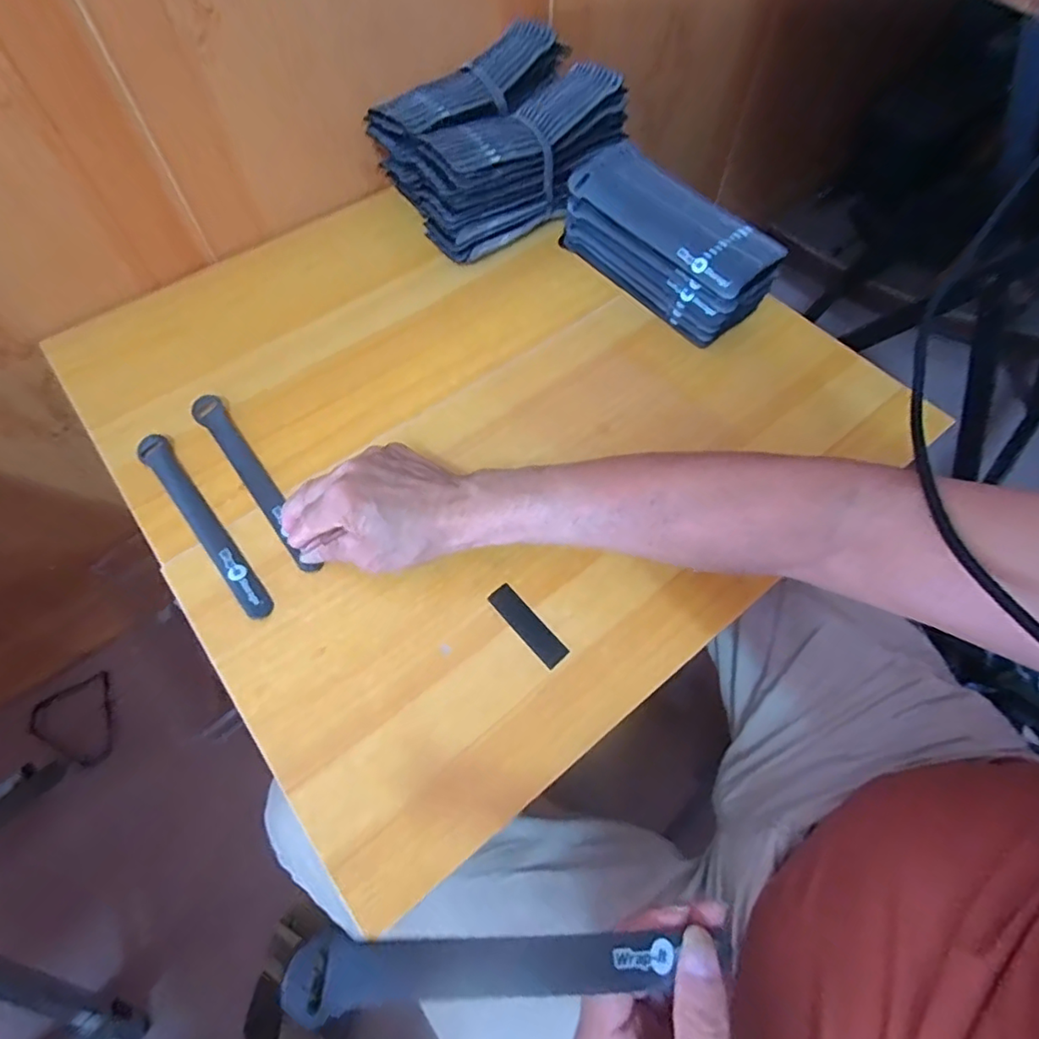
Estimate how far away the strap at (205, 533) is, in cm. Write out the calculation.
Edge pixels: (146, 438), (265, 617)
True size ≈ 17.0 cm
Size in the image = sqrt((265 - 146)^2 + (617 - 438)^2) = 215 px
Focal length ≈ 580 px
Depth = focal length * true size / size in the image = 580 * 17.0 / 215 = 45.9 cm
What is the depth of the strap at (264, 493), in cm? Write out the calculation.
Edge pixels: (198, 398), (320, 569)
True size ≈ 17.2 cm
Size in the image = sqrt((320 - 198)^2 + (569 - 398)^2) = 210 px
Depth = focal length * true size / size in the image = 580 * 17.2 / 210 = 47.5 cm
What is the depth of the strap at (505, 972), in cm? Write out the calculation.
Edge pixels: (279, 984), (682, 943)
True size ≈ 17.3 cm
Size in the image = sqrt((682 - 279)^2 + (984 - 943)^2) = 405 px
Depth = focal length * true size / size in the image = 580 * 17.3 / 405 = 24.8 cm
